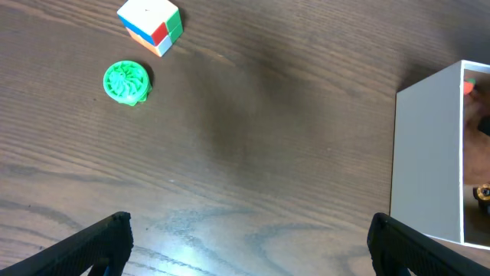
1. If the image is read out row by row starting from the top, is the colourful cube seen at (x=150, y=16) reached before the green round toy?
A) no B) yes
B
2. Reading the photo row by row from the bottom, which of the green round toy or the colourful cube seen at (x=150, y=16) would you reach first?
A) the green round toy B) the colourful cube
A
